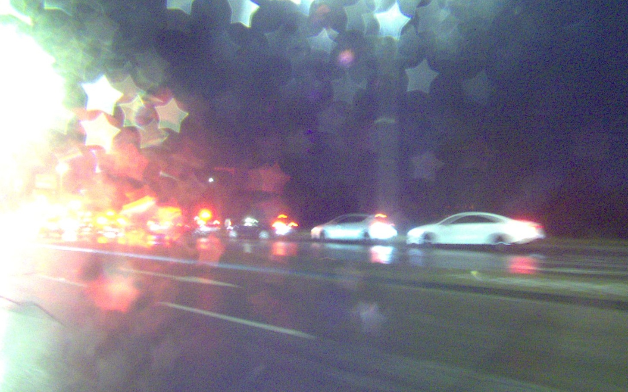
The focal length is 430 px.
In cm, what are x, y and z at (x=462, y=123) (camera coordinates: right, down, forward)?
(1024, -484, 3023)

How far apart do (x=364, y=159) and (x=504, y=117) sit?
11.1 meters

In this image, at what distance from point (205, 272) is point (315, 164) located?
34.7 meters

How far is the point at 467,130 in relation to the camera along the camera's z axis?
28.7m

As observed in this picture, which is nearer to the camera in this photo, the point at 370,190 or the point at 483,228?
the point at 483,228

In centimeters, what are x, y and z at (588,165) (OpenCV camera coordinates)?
(3405, -373, 5499)

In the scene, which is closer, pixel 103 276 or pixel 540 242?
pixel 103 276

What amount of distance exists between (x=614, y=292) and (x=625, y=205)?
55.5 m

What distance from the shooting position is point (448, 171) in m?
30.6

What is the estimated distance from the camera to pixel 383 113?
30.7 feet

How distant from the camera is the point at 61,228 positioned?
95.8ft

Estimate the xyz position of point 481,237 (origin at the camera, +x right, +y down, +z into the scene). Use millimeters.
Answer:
(6227, 1512, 16299)

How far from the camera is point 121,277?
10680 mm

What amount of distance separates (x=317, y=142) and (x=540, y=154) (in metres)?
20.8

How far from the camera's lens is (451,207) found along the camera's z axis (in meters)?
34.5

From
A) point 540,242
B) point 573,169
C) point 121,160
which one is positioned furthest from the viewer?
point 573,169

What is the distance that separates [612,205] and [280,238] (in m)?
45.7

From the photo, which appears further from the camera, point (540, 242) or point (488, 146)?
point (488, 146)

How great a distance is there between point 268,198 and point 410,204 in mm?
22832

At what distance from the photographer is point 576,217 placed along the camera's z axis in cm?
4049

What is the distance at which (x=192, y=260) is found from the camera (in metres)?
12.5

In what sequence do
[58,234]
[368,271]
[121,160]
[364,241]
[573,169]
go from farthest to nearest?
[573,169] > [121,160] > [58,234] > [364,241] > [368,271]

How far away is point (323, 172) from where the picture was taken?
46655 mm
